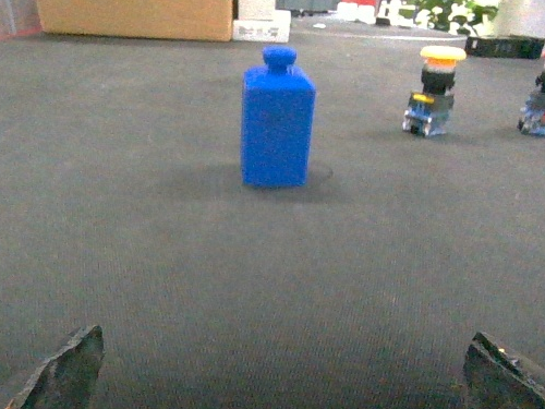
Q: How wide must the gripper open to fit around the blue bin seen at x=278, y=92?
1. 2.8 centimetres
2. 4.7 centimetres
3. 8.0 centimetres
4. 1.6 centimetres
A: 2
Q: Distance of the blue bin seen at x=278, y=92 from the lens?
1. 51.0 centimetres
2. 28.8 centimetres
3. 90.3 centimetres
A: 2
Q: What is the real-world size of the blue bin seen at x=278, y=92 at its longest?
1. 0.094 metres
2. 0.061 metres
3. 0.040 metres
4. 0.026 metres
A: 1
